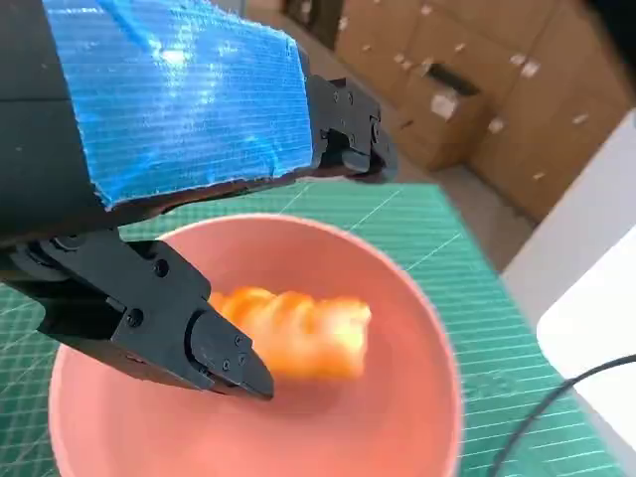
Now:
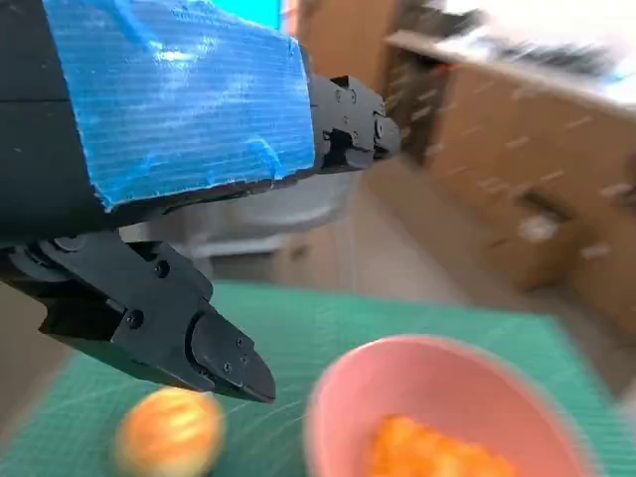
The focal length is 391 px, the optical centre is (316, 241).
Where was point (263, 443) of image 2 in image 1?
hidden
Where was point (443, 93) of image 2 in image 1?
out of view
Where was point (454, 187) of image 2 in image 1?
[363, 69]
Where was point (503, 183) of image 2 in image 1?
[411, 60]
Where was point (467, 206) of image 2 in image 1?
[377, 89]
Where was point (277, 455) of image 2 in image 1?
hidden
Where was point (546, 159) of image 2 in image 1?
[452, 29]
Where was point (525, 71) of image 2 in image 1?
out of view
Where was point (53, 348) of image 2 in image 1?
out of view
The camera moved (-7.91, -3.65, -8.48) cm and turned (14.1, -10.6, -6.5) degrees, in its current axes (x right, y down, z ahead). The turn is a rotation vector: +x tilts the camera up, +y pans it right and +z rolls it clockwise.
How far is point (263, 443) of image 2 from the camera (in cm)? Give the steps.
Same point in image 1: hidden, so can't triangulate
Estimated depth: about 33.9 cm
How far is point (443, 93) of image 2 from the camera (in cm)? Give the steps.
Same point in image 1: out of view, so can't triangulate
Estimated depth: about 250.9 cm
